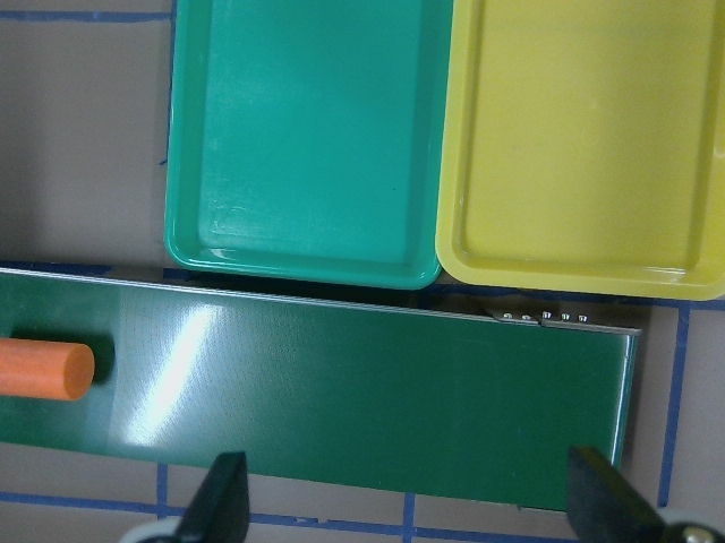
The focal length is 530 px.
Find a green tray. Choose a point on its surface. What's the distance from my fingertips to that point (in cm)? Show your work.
Where the fingertips would meet: at (403, 461), depth ≈ 16.0 cm
Green tray: at (308, 104), depth ≈ 48.1 cm
Forward = object depth - fingertip depth = 48.1 - 16.0 = 32.1 cm
Right of the fingertips ≈ -6.3 cm
Down from the fingertips ≈ -21.0 cm
Straight-line distance = √(forward² + right² + down²) = √(32.1² + (-6.3)² + (-21.0)²) = 38.9 cm
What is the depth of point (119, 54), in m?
0.490
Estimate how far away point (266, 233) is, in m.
0.494
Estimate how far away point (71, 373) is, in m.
0.422
